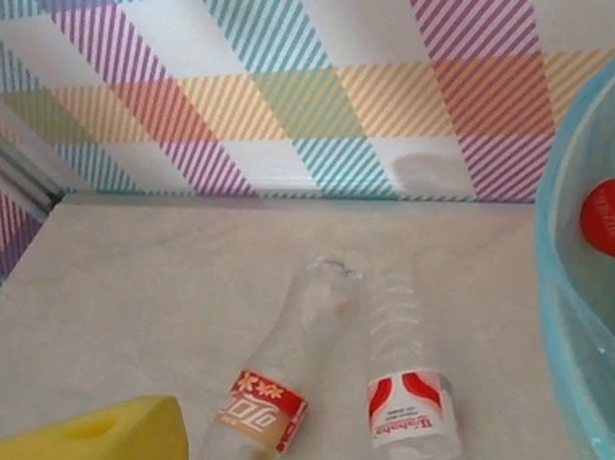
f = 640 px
Operator check: the bin at column 585, row 333 left or right of TCP?
1: right 2: left
Answer: 1
how far is the bin at column 585, row 333 in front of gripper along the direction its pointing
1: 0.079 m 2: 0.386 m 3: 0.135 m 4: 0.228 m
Answer: 1
